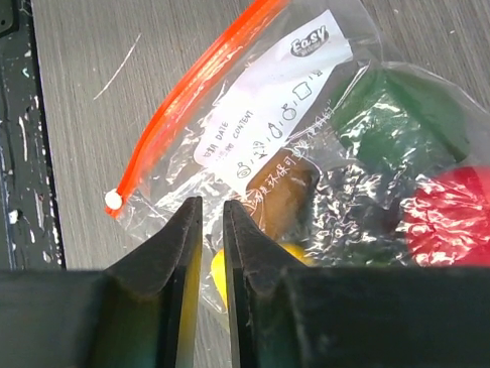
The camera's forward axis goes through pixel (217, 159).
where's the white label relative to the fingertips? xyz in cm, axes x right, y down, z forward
(2.7, -4.5, 12.5)

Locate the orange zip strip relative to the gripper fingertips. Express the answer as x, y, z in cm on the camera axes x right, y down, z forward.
(-0.5, -7.1, 9.8)

